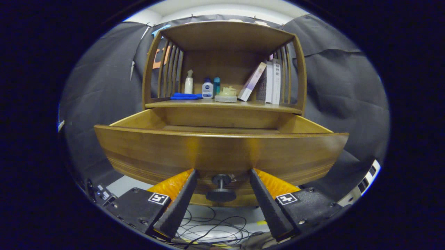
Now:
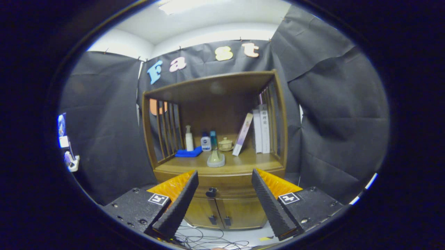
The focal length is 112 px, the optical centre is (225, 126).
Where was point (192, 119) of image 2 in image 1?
[196, 65]
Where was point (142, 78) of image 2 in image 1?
[144, 39]
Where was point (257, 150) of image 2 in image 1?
[266, 100]
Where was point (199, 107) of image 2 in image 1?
[207, 56]
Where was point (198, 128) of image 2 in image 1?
[201, 76]
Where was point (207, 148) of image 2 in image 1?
[209, 94]
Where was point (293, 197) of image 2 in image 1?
on the gripper
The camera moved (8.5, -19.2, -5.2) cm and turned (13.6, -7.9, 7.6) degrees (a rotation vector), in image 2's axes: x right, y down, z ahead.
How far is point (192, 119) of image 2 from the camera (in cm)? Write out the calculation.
Match in image 1: (196, 65)
Lens distortion: too large to triangulate
Depth by eye ≈ 71.4 cm
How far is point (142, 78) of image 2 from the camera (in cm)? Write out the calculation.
Match in image 1: (144, 39)
Lens distortion: too large to triangulate
Depth by eye ≈ 101.2 cm
